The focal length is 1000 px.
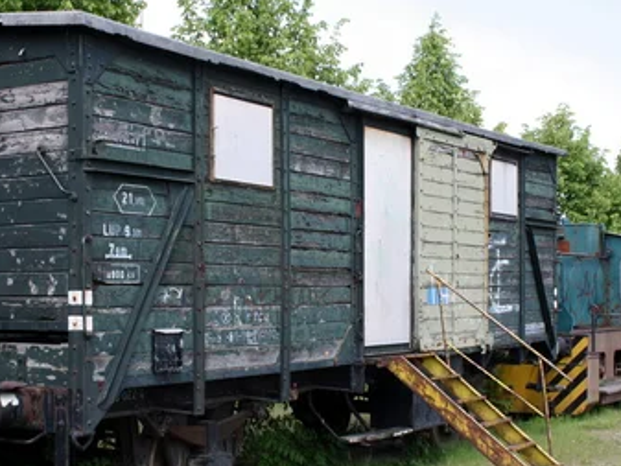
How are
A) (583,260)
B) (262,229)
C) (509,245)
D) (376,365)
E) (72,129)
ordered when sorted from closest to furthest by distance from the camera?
1. (72,129)
2. (262,229)
3. (376,365)
4. (509,245)
5. (583,260)

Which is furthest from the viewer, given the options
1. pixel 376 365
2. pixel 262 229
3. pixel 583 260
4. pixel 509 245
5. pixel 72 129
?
pixel 583 260

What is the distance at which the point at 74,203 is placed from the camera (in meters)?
6.87

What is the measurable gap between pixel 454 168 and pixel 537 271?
8.81 feet

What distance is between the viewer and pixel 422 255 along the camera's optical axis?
1085 centimetres

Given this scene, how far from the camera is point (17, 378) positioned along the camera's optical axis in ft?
23.3

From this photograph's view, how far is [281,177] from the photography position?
29.3 ft

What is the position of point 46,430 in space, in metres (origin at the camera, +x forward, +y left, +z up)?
(6.83, 1.81, -1.36)

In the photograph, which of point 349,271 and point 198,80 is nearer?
point 198,80

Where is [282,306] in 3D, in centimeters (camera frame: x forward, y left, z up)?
(883, 24, -65)

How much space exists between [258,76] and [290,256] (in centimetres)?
161

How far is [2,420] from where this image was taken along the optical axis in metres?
6.77

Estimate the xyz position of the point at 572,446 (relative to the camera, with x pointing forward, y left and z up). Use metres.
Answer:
(12.14, -3.18, -2.60)

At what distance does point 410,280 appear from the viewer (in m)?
10.7

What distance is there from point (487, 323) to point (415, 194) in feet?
7.56

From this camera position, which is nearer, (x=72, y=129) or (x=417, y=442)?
(x=72, y=129)

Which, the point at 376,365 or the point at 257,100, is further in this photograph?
the point at 376,365

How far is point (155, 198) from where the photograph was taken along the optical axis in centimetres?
755

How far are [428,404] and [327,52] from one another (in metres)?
12.1

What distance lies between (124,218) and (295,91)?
8.45ft

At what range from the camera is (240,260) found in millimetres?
8389

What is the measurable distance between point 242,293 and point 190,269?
69 centimetres

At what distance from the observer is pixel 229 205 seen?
327 inches
